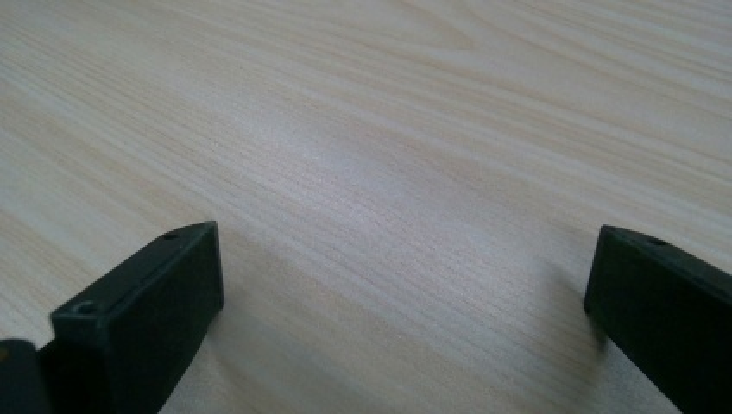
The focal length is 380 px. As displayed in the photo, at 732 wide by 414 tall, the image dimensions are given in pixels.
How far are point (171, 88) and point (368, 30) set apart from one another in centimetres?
7.6

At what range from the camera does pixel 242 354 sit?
0.310 ft

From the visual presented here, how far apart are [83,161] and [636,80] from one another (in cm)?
19.0

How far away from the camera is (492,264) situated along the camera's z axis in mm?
105

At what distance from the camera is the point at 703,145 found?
121 millimetres

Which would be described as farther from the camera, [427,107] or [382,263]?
[427,107]

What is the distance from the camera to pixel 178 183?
116 millimetres

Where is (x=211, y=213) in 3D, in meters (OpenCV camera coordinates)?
(-0.046, 0.002, 0.111)

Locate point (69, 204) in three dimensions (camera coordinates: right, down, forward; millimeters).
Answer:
(-89, -1, 113)

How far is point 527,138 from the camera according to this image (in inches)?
4.82

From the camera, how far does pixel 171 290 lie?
6.2cm

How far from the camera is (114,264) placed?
0.340 ft

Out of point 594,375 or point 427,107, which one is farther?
point 427,107

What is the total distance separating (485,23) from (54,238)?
0.164 m

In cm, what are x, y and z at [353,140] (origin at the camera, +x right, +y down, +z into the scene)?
(-0.4, -2.2, 12.3)

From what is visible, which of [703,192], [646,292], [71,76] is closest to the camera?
[646,292]

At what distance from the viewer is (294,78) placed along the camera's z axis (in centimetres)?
13.4

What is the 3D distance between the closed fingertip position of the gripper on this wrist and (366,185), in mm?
16

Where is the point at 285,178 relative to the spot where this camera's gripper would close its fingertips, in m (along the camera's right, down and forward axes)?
(-0.033, -0.015, 0.004)

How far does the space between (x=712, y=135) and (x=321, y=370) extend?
0.469 feet

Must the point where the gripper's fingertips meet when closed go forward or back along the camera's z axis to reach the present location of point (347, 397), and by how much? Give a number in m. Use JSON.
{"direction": "back", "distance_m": 0.022}

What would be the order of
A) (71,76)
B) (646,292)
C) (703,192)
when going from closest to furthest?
(646,292) < (703,192) < (71,76)

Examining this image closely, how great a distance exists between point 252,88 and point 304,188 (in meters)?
0.045

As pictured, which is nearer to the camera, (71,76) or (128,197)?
(128,197)

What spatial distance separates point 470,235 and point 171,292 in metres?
0.078

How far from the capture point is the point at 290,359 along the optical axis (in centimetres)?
9.4

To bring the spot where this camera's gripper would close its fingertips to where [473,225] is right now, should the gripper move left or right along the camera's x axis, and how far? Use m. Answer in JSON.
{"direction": "right", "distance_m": 0.023}
